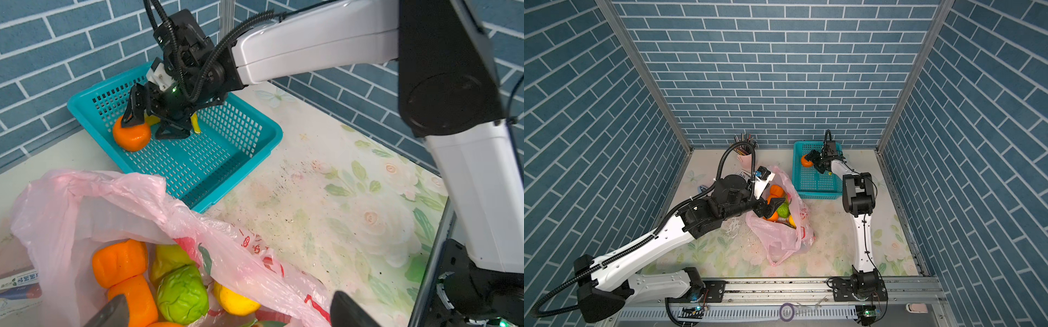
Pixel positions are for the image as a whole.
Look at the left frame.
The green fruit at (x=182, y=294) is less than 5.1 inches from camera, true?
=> no
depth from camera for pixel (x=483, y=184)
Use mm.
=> I'd say 265 millimetres.
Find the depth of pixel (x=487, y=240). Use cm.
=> That's 30.1 centimetres.
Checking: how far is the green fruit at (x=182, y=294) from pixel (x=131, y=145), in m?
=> I get 0.309 metres.
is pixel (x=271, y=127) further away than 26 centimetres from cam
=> yes
